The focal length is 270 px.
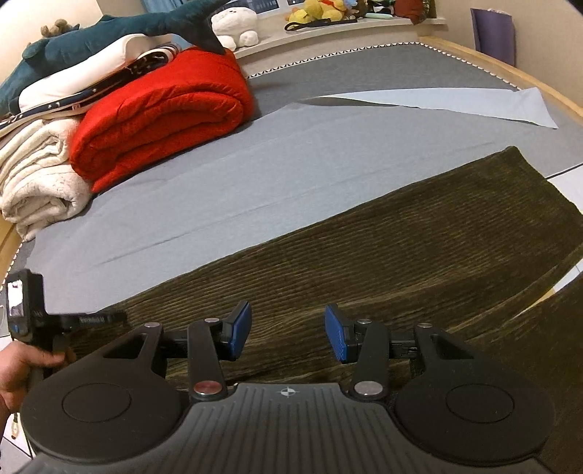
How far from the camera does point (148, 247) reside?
457mm

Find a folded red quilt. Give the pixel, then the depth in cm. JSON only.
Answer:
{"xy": [160, 116], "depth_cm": 57.6}

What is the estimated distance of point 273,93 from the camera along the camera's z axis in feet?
2.582

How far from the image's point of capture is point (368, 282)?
285mm

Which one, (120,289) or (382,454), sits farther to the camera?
(120,289)

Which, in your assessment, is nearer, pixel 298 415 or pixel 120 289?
pixel 298 415

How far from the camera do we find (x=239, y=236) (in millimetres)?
403

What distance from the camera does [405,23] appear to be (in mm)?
827

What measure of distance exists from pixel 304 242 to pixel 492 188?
0.938ft

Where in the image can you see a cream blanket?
[39,182]

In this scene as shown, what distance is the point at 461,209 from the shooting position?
306 mm

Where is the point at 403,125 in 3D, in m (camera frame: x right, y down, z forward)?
(0.227, -0.243, 0.480)

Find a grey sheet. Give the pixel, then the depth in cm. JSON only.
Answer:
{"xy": [237, 175], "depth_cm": 51.7}

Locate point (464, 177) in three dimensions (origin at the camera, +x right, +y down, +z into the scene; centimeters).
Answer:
(25.7, -10.0, 33.4)

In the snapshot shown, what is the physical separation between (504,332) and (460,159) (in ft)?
1.001

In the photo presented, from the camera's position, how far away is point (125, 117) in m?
0.538

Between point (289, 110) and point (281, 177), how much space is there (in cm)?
30.1

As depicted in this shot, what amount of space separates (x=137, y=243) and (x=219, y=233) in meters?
0.198

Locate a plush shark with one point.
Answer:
[109, 37]

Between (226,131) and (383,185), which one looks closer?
(383,185)

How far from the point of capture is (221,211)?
0.459 m
